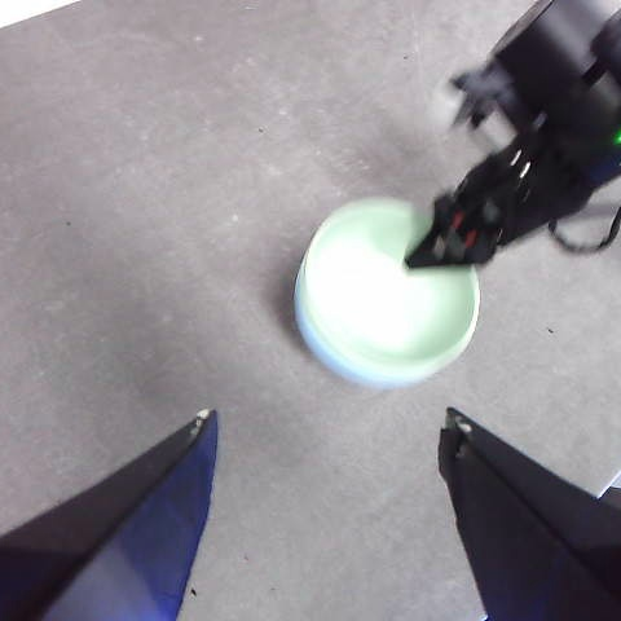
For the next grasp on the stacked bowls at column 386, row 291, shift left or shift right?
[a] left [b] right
b
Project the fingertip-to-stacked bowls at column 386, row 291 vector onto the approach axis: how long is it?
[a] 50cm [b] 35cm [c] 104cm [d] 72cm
b
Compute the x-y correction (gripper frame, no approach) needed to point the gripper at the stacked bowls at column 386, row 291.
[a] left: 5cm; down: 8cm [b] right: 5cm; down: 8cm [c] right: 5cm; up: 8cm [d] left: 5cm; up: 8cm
b
